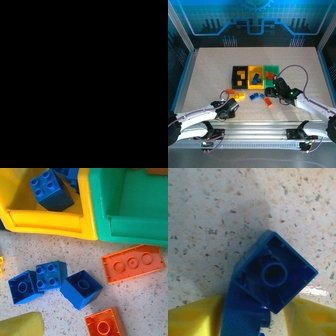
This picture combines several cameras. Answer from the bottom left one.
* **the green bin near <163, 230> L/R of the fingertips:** Right
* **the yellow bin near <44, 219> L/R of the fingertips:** Left
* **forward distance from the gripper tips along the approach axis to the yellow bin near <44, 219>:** 0.124 meters
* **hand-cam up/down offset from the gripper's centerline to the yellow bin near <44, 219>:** 0.021 meters up
